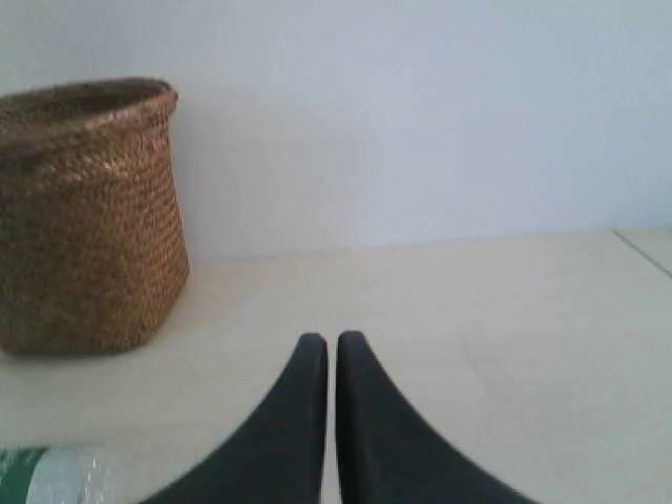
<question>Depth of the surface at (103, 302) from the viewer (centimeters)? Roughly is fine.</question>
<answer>50 cm</answer>
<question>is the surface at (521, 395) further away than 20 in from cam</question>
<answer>No</answer>
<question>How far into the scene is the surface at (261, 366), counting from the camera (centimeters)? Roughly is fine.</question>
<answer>49 cm</answer>
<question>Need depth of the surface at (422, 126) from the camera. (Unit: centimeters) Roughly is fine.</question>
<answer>64 cm</answer>
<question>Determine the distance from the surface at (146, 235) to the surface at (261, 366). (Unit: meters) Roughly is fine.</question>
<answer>0.17 m</answer>
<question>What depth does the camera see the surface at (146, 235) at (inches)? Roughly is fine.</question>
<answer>20 in</answer>
